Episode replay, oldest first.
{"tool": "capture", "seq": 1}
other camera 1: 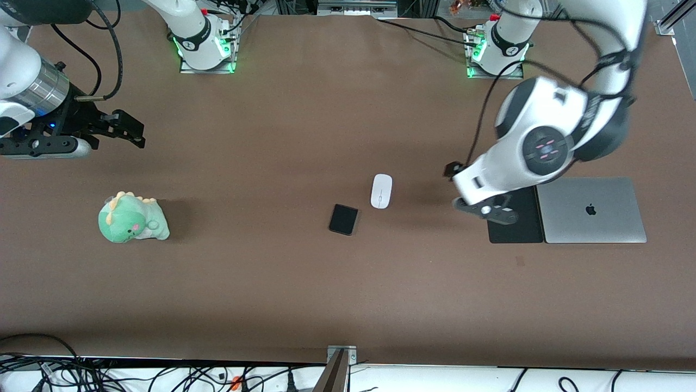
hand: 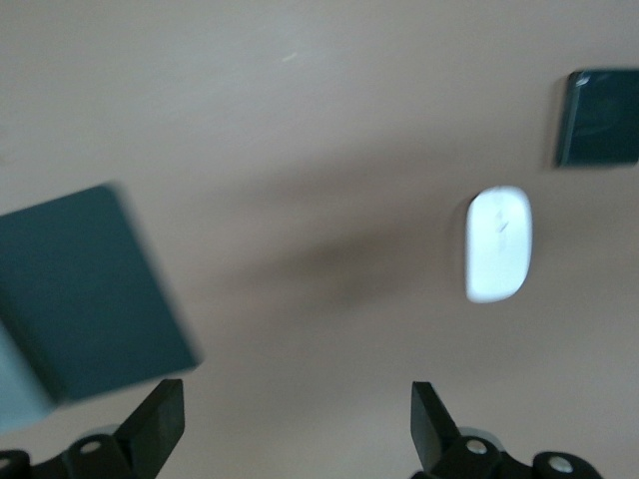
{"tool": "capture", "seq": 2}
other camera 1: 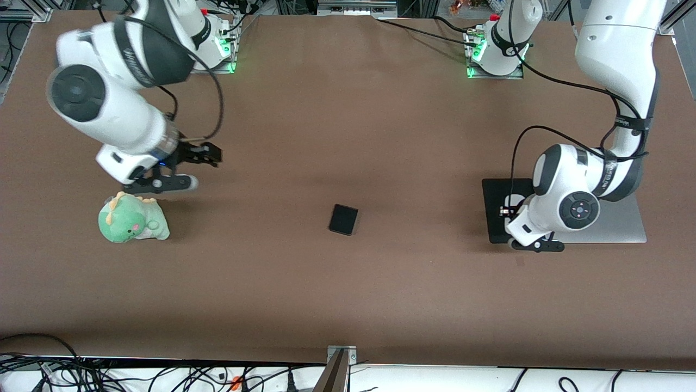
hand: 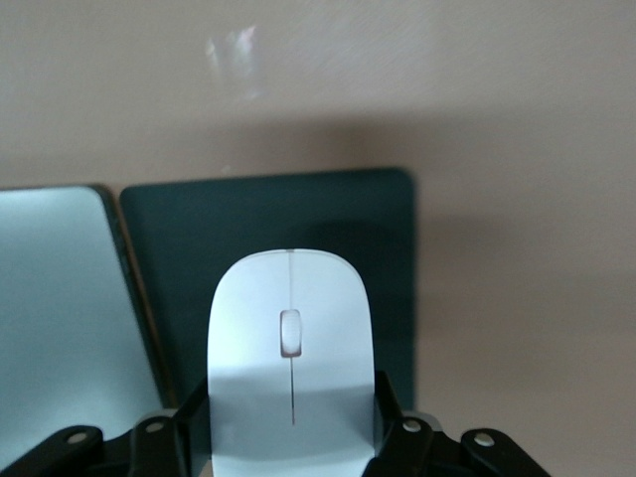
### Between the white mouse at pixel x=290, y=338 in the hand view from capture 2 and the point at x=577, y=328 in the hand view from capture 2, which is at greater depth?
The point at x=577, y=328 in the hand view from capture 2.

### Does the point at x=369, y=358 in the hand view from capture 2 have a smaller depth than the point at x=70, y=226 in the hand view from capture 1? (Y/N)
Y.

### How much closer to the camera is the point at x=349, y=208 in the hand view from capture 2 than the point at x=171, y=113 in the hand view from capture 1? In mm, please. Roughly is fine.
127 mm.

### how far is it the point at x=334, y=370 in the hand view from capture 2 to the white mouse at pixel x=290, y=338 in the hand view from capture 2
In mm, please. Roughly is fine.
Roughly 19 mm.

